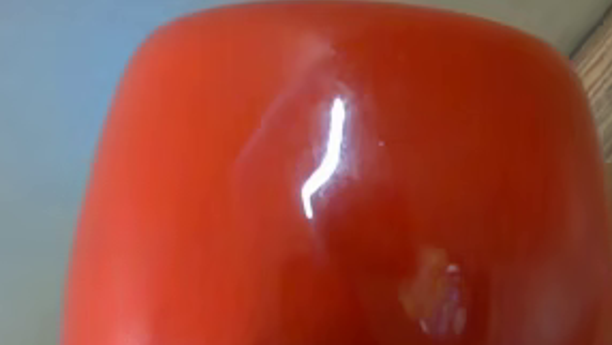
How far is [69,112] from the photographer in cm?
19.3

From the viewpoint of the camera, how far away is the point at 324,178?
0.209ft

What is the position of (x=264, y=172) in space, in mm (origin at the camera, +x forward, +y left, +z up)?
(65, 4, 0)

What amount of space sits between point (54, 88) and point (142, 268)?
0.441 ft

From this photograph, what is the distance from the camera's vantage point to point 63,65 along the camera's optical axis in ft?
0.600

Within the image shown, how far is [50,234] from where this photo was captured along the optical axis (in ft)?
0.723

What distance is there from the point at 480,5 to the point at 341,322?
0.191m

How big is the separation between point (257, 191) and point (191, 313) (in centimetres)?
1.2

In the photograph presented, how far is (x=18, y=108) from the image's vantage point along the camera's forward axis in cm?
18.6

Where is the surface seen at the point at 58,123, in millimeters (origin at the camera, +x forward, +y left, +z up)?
(195, 69, 14)

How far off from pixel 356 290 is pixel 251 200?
0.50 inches

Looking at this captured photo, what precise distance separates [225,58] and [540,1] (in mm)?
199

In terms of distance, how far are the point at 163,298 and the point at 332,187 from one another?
0.061ft

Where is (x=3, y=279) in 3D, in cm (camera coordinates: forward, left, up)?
(22.5, 9.6, -3.4)

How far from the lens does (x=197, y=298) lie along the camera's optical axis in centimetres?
6.4

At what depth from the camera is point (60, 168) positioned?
20.5 centimetres

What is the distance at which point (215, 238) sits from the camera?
0.212 feet

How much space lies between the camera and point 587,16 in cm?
25.6
